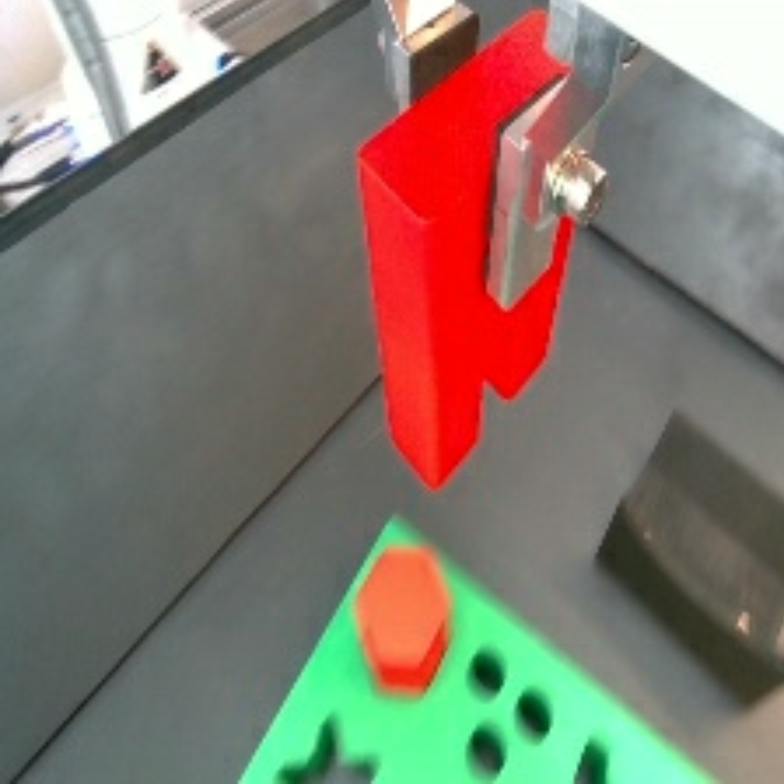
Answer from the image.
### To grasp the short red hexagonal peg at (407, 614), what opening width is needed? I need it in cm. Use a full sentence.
The true width of the short red hexagonal peg at (407, 614) is 4.7 centimetres.

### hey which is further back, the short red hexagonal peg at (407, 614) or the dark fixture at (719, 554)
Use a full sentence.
Of the short red hexagonal peg at (407, 614) and the dark fixture at (719, 554), the more remote from the camera is the dark fixture.

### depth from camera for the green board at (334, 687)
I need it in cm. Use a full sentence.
In this image, the depth of the green board at (334, 687) is roughly 32.4 centimetres.

